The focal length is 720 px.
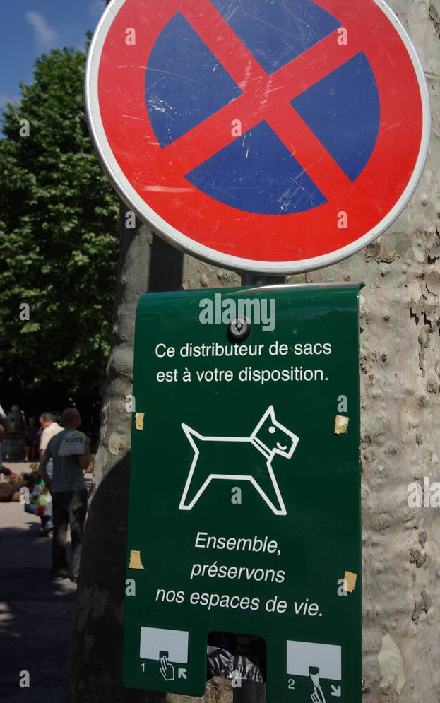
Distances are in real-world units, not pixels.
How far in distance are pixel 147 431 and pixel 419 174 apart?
2.67 feet

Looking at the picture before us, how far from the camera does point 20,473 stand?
70.1 ft

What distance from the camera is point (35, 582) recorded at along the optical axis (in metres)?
7.73

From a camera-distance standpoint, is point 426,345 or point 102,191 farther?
point 102,191

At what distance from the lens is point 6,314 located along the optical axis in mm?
25682

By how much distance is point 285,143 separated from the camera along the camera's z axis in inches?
60.2

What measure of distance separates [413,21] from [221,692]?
2025 millimetres

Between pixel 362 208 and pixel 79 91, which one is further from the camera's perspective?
pixel 79 91

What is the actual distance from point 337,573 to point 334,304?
1.63ft

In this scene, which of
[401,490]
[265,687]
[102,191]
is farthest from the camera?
[102,191]

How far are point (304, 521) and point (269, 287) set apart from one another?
1.49 feet

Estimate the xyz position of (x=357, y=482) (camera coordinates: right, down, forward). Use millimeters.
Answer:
(253, 242, 1320)

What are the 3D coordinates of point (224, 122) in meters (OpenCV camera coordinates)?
(0.01, -0.49, 1.54)

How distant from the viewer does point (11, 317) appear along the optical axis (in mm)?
22972

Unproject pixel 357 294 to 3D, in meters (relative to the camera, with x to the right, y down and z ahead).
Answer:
(0.26, -0.11, 1.36)

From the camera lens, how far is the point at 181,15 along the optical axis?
159 centimetres

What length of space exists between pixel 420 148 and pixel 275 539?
904 millimetres

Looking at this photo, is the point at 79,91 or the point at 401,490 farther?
the point at 79,91

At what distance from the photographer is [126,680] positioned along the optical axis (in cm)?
143

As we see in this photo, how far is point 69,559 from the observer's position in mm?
9496

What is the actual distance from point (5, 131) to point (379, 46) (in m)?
23.2

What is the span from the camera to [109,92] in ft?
5.11

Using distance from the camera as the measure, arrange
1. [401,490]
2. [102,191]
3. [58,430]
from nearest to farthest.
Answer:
[401,490]
[58,430]
[102,191]
